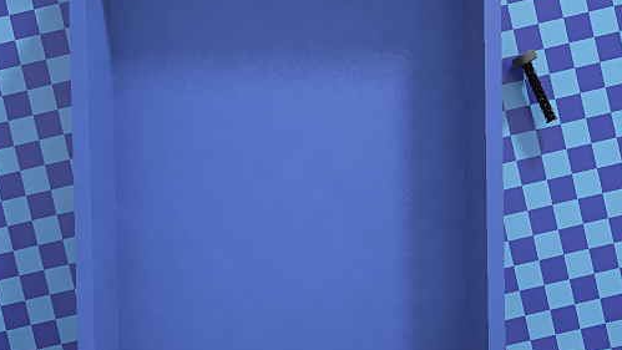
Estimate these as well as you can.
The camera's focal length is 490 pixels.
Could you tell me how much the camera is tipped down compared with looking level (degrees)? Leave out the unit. 86
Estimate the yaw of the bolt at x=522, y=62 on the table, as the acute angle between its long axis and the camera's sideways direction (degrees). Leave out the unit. 65
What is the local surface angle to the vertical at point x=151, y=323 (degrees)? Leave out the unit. 90
